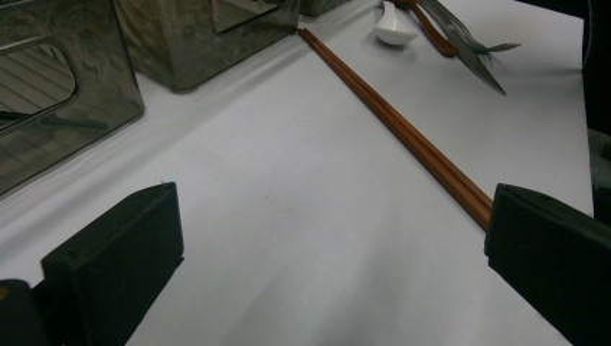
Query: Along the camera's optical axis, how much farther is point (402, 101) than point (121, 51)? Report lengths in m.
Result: approximately 0.08 meters
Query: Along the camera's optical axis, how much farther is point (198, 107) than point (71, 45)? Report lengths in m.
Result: approximately 0.07 meters
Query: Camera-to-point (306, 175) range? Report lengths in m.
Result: approximately 0.18 meters
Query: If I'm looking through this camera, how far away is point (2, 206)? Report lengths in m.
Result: approximately 0.15 meters
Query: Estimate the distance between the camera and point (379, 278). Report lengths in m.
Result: approximately 0.15 meters
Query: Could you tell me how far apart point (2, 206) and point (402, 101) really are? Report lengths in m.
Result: approximately 0.25 meters
